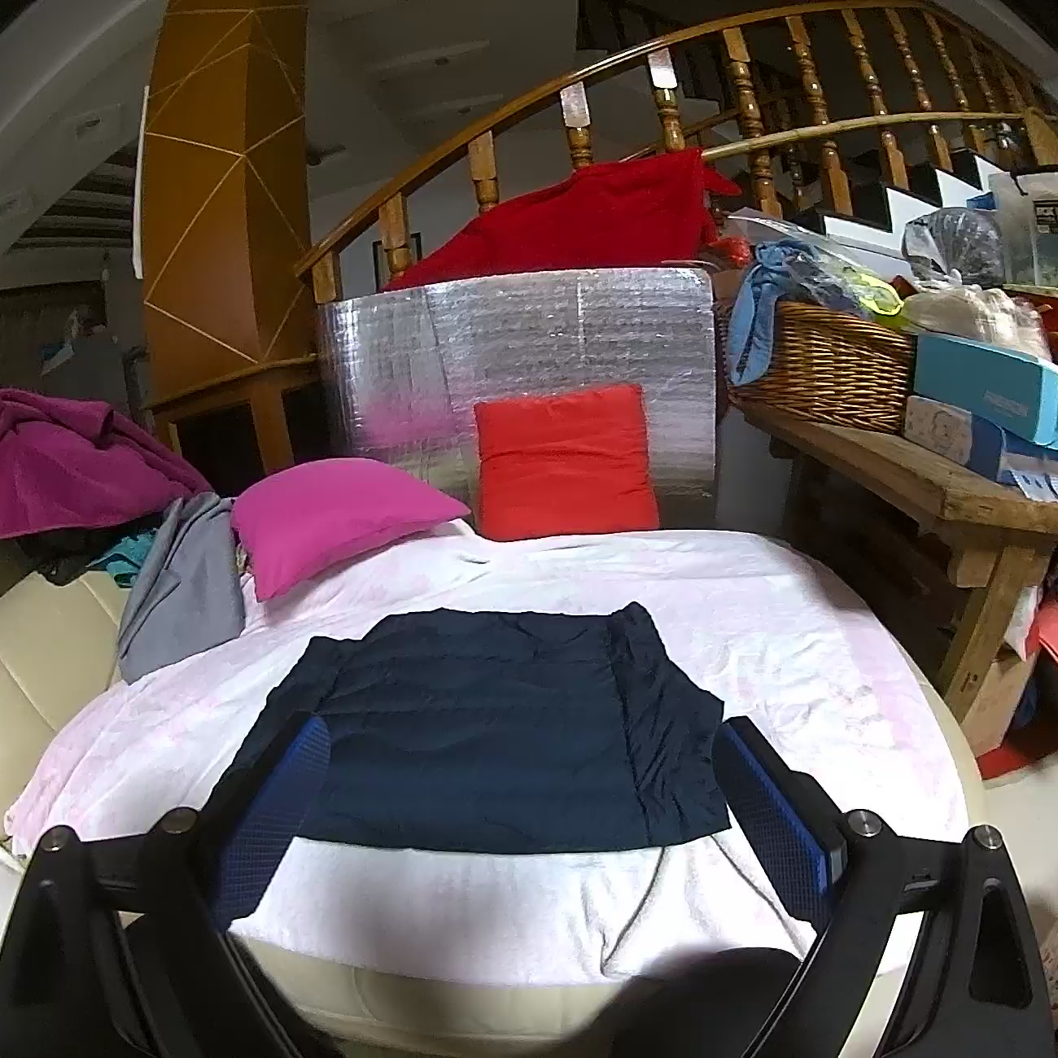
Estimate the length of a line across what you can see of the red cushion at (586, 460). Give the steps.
Actual size ≈ 39.6 cm
Edges: (479, 469), (648, 456)
Apparent size = √((648 − 479)² + (469 − 456)²) = 169 px
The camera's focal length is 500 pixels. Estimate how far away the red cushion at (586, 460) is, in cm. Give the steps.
Depth = focal length × actual size / apparent size = 500 × 39.6 / 169 = 117.2 cm
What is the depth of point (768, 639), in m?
0.622
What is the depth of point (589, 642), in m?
0.602
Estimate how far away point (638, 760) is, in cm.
43.0
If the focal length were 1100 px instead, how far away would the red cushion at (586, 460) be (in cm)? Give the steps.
Depth = focal length × actual size / apparent size = 1100 × 39.6 / 169 = 257.8 cm
